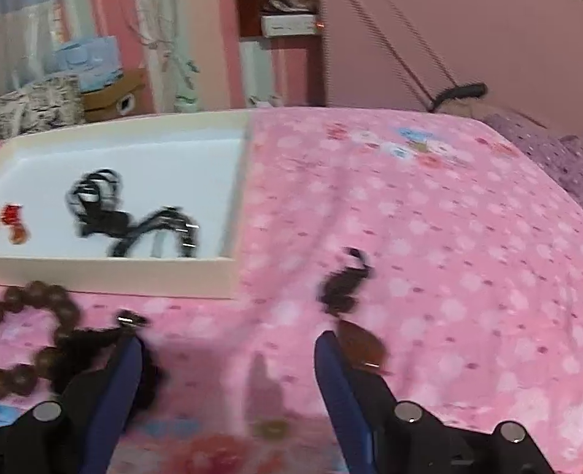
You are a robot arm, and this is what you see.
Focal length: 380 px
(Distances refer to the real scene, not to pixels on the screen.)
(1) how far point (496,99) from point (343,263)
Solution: I get 1025 millimetres.
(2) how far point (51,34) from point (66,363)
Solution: I get 1203 millimetres.
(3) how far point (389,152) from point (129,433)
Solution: I get 330 millimetres.
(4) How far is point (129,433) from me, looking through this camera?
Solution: That's 155 millimetres.
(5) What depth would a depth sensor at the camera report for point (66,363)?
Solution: The camera is 172 millimetres from point (66,363).
